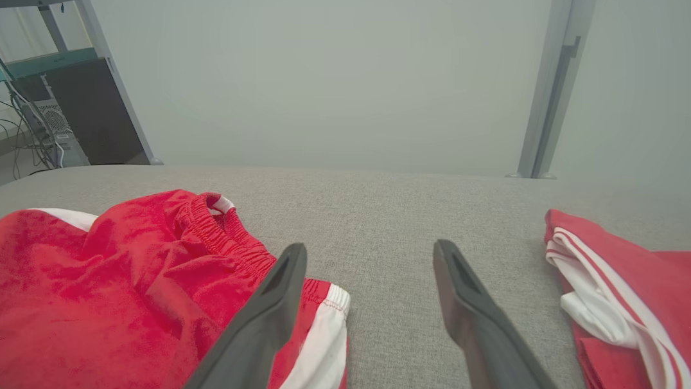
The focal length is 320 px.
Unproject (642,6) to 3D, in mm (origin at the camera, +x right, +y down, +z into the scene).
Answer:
(487, -310, 479)

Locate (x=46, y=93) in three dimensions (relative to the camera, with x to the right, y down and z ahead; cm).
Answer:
(-97.1, -32.8, 105.6)

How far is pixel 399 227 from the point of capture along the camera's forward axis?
30.7 cm

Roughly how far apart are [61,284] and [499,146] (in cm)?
71.4

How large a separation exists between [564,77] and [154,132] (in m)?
0.96

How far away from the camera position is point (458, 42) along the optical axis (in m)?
0.59

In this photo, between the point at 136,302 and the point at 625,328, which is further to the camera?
the point at 136,302

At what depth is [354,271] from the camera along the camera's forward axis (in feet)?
0.84

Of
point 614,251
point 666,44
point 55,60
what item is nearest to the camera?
point 614,251

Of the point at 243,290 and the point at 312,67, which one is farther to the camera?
the point at 312,67

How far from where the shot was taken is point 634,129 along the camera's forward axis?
1.883 ft

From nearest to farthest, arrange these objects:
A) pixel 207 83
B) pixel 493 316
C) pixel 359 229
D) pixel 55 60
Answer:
pixel 493 316
pixel 359 229
pixel 207 83
pixel 55 60

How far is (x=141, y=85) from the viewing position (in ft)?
2.62

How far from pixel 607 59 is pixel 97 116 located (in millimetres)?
1526

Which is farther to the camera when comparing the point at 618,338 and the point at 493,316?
the point at 618,338

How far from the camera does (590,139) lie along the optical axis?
23.97 inches

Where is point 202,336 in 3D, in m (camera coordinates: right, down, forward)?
(-0.068, 0.068, 0.155)

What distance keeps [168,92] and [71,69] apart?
619 millimetres

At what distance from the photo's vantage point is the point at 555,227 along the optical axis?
0.23 metres

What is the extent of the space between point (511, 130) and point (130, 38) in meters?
0.86

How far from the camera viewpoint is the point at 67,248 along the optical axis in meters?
0.29

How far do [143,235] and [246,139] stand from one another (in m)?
0.56

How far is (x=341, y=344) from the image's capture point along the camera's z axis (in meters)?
0.19
